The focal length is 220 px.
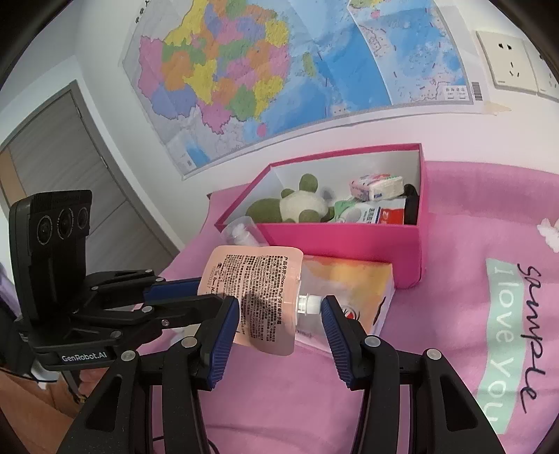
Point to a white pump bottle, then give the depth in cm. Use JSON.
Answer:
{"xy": [241, 232], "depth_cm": 23.6}

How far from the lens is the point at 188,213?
1.018 m

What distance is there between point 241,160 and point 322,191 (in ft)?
0.838

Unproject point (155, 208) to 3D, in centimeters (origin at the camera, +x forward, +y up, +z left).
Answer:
(132.5, 26.3, 88.6)

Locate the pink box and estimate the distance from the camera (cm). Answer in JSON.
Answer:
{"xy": [332, 240], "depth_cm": 20.9}

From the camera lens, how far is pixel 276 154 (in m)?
0.448

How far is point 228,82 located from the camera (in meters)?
0.356

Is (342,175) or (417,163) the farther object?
(342,175)

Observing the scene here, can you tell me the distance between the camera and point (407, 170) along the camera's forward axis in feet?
0.869

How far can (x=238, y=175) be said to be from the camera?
578 millimetres

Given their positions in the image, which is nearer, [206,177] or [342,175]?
[342,175]

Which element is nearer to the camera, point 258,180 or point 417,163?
point 417,163

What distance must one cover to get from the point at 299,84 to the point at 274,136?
13.5 centimetres

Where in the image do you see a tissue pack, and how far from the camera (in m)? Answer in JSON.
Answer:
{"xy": [349, 279], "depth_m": 0.188}

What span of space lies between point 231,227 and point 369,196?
0.172 metres

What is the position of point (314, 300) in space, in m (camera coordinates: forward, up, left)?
(0.119, -0.031, -0.019)

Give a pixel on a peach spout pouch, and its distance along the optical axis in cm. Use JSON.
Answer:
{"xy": [259, 279], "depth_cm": 13.5}

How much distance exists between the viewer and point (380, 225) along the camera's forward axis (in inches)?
6.44

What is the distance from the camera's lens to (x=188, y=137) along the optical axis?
22.46 inches

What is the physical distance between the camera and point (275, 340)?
0.407ft

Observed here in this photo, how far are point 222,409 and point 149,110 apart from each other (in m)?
0.897
